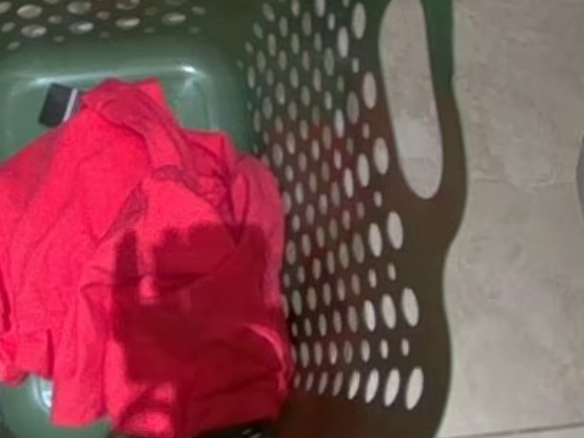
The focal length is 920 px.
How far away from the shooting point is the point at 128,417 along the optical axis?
24.85 inches

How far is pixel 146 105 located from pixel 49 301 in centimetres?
15.9

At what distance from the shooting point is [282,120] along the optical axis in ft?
2.104

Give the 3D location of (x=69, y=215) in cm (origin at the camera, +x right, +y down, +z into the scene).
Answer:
(-15.7, -0.3, 63.7)

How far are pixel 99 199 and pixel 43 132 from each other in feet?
0.325

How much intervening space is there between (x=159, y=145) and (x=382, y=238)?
222 mm

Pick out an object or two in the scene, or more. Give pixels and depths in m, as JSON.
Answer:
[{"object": "bright red garment", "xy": [133, 258], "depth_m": 0.617}]

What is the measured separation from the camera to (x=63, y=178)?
2.111 ft

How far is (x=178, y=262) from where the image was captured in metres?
0.618

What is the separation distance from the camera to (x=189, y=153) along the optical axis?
64.8cm

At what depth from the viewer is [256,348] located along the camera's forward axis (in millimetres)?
634

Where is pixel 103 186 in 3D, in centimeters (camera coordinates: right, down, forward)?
(-13.2, -2.3, 63.3)

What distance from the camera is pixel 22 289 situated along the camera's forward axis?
2.084 feet

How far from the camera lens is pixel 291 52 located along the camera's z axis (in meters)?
0.605

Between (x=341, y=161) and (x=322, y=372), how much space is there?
14.7cm
